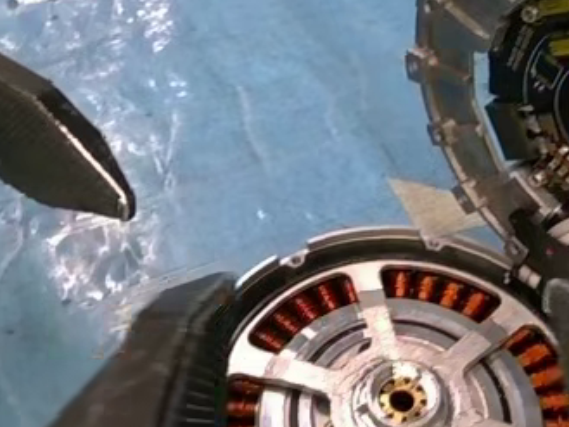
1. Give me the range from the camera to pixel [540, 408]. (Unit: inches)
Around 6 inches.
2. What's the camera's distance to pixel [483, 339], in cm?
Around 15 centimetres.
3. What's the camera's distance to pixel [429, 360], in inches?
Around 6 inches.
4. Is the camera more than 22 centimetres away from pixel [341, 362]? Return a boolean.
False
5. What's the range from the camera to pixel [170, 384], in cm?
Around 7 centimetres.
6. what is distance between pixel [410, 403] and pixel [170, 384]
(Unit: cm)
Around 8 centimetres.
